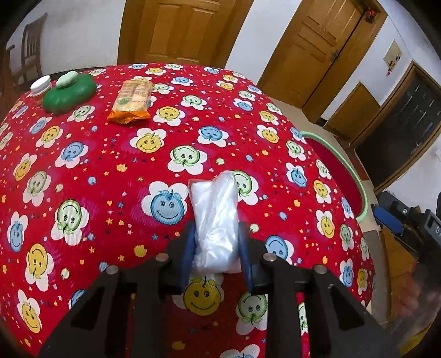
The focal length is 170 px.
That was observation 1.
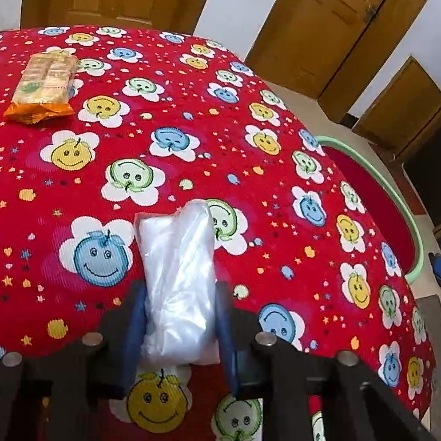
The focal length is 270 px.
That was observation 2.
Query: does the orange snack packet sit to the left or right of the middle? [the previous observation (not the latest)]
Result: left
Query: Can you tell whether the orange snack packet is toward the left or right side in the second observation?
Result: left
